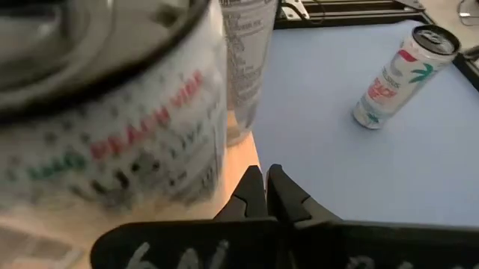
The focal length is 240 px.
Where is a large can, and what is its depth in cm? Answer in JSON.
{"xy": [426, 53], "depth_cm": 27.4}
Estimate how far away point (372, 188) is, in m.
0.365
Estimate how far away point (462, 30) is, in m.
2.198
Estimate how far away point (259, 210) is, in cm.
6.8
